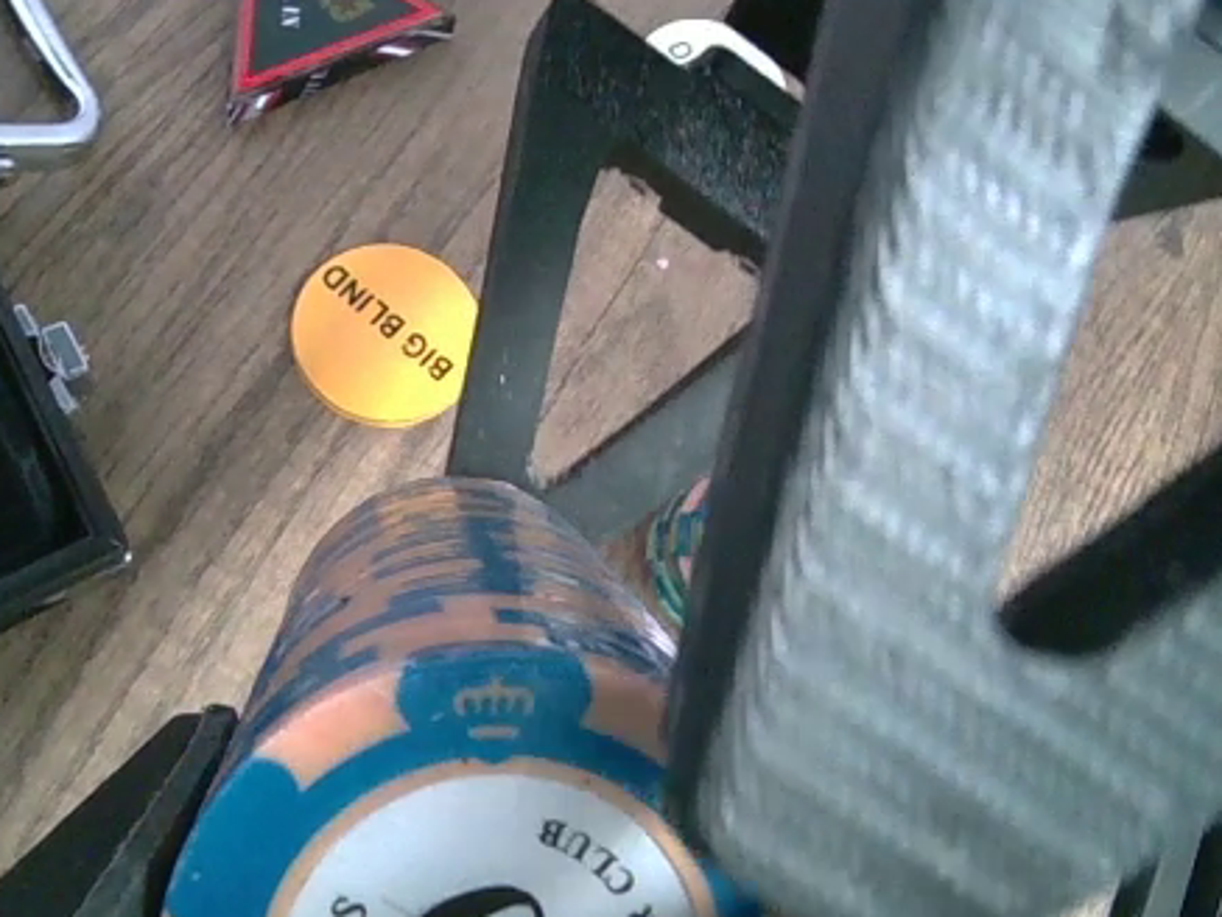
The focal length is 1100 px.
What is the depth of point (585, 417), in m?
0.28
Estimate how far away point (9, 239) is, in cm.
26.8
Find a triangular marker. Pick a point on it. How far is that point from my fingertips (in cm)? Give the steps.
Where the fingertips would meet: at (485, 774), depth ≈ 9.5 cm
Triangular marker: at (320, 15), depth ≈ 29.3 cm
Ahead = object depth - fingertip depth = 29.3 - 9.5 = 19.8 cm
Right of the fingertips ≈ -4.3 cm
Down from the fingertips ≈ -13.1 cm
Distance = √(ahead² + right² + down²) = √(19.8² + (-4.3)² + (-13.1)²) = 24.1 cm
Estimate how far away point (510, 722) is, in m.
0.06
